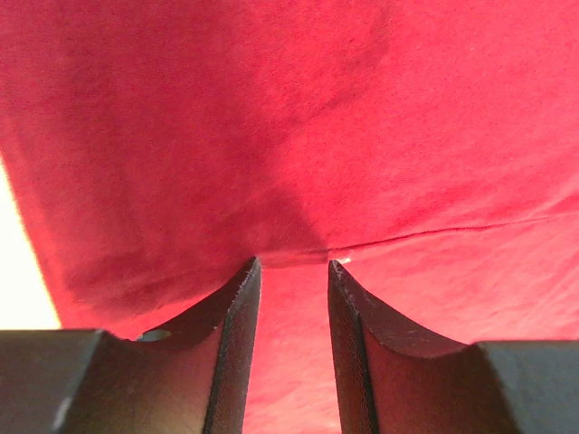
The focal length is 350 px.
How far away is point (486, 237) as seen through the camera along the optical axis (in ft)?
0.662

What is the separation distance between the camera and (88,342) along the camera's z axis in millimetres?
33

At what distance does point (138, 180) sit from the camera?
113mm

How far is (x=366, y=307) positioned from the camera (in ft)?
0.309

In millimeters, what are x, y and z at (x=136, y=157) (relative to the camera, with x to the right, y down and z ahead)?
(-49, -19, 109)

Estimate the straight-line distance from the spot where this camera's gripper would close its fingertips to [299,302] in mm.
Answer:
37

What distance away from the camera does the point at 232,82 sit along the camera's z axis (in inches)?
4.16

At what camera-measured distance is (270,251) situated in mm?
151

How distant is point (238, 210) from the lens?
0.438 ft

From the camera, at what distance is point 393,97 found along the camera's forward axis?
127 millimetres

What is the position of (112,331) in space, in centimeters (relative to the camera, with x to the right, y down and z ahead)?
(-7.7, 4.7, 14.6)

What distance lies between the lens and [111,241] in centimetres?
12.3

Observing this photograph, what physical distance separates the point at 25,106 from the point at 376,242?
0.466ft

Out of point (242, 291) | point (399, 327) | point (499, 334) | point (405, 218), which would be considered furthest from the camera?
point (499, 334)

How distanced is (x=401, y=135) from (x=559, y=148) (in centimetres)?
10.0

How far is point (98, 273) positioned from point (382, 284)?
5.43 inches

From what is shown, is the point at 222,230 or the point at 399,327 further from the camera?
the point at 222,230

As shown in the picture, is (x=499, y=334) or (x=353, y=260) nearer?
(x=353, y=260)

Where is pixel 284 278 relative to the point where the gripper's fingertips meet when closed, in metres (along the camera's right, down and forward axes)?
(-0.004, 0.007, 0.015)

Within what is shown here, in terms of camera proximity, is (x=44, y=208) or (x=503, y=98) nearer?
(x=44, y=208)

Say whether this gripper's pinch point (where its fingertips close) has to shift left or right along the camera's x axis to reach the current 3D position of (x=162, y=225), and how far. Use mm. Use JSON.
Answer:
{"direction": "left", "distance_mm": 46}

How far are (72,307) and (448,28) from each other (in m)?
0.169

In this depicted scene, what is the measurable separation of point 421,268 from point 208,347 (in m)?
0.159

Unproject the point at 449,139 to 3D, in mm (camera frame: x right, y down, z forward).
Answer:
(65, -34, 148)

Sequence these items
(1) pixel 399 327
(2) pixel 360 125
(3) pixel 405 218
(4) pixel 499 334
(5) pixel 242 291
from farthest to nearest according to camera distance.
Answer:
(4) pixel 499 334 → (3) pixel 405 218 → (2) pixel 360 125 → (5) pixel 242 291 → (1) pixel 399 327

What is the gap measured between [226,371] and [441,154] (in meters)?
0.124

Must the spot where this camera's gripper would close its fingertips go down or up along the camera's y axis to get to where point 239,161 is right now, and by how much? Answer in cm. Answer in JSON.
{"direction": "up", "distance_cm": 4.0}
